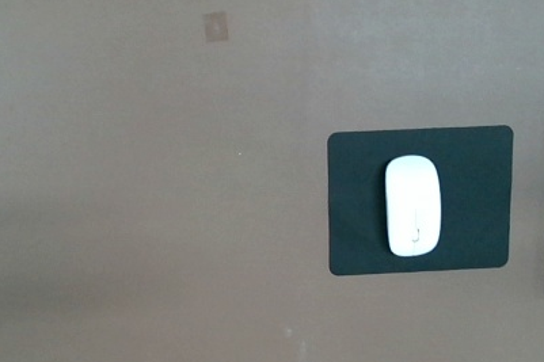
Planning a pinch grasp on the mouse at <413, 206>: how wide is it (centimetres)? ~5.9 cm.
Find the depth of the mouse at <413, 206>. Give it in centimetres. ~57.0 cm.
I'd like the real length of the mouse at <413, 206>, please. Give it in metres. ~0.111 m.
